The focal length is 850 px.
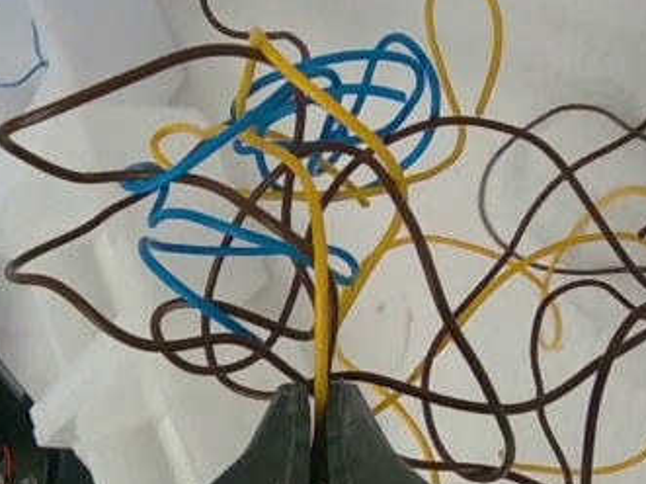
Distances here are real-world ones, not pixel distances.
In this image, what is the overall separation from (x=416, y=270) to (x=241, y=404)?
9.7 cm

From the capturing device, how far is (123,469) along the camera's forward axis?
0.47 m

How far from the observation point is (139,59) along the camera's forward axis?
0.43 metres

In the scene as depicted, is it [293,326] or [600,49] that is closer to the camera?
[600,49]

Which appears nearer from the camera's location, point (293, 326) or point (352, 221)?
point (352, 221)

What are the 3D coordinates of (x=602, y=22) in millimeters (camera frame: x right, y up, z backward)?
(91, 72, -277)

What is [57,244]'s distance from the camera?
1.596 feet

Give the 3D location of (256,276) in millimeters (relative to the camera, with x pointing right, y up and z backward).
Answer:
(-33, -16, -412)

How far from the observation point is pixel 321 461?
10.6cm

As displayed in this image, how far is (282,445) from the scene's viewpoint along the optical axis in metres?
0.11

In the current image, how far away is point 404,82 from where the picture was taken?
340 mm

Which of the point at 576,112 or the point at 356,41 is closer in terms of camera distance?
the point at 576,112

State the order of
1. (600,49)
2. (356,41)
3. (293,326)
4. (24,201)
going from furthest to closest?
1. (24,201)
2. (293,326)
3. (356,41)
4. (600,49)

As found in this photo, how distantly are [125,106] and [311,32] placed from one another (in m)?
0.10

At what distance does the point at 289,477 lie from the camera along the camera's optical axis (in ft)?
0.32

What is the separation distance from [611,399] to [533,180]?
81 millimetres

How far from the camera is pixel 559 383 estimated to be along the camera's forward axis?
0.30 m

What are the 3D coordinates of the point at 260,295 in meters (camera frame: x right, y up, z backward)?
(-0.032, -0.026, -0.413)

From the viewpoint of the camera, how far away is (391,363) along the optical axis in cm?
35.7

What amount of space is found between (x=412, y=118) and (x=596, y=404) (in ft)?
0.43

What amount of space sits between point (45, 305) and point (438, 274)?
0.27 meters

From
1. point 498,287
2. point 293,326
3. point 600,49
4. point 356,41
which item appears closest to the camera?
point 600,49
